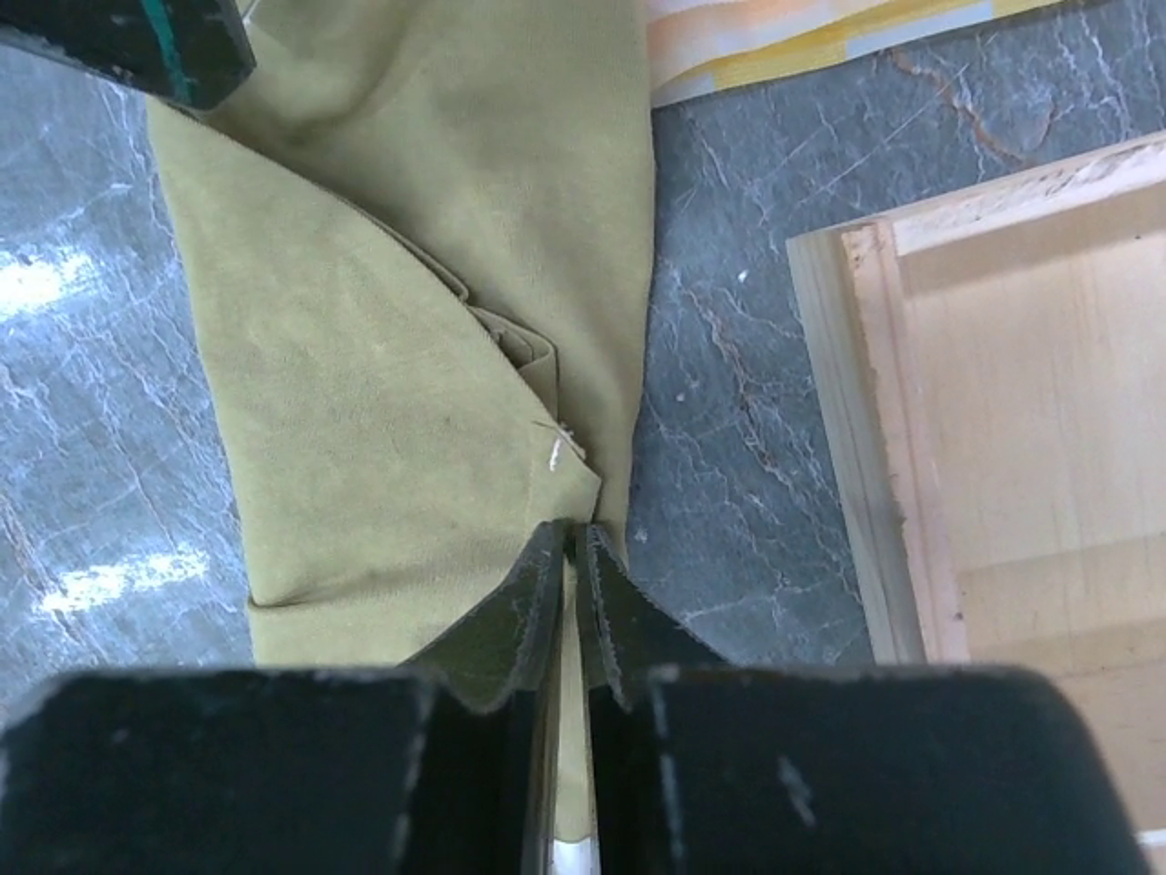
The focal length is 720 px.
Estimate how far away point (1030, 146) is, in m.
0.14
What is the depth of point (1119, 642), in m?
0.16
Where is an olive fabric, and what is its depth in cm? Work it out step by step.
Position in the image: (410, 214)
Opposite edges: (197, 332), (644, 332)
Apparent span = 644 - 197 = 447 px
Real span ≈ 9.6 cm
Distance from the camera = focal length × real span / apparent span = 720 × 9.6 / 447 = 15.5 cm
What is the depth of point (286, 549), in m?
0.16
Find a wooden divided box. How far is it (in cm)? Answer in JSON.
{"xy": [986, 319], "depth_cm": 14.6}
